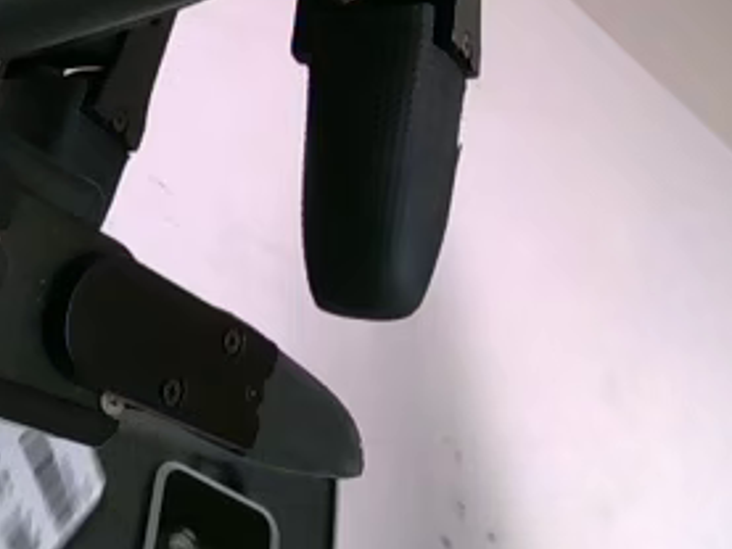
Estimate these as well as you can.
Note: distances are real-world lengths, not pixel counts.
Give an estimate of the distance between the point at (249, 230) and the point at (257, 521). approximately 113 millimeters
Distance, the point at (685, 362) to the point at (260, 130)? approximately 276 millimeters
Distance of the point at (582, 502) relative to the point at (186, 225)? approximately 208 millimeters
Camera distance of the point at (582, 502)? approximately 438 millimeters
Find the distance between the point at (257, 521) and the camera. approximately 266 millimeters
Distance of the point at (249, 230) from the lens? approximately 349 millimeters
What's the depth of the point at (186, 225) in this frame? approximately 328 millimeters
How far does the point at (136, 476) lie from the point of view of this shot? approximately 243 millimeters
